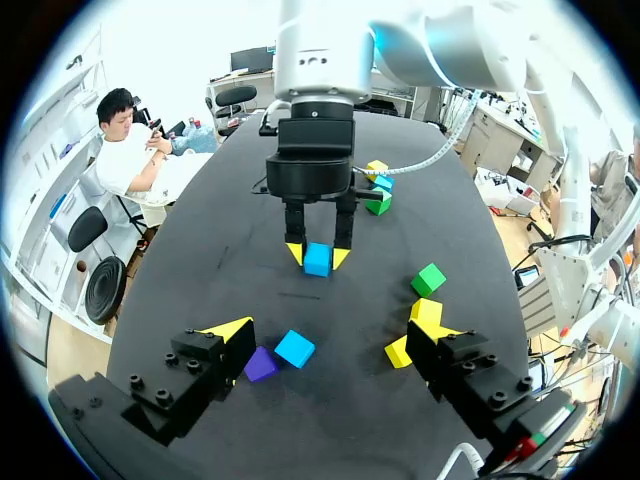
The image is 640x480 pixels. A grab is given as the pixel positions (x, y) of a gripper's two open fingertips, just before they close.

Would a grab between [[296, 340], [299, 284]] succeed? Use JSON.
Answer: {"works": false, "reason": "finger_hits_object"}

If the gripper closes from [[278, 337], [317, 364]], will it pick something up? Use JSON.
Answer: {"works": true}

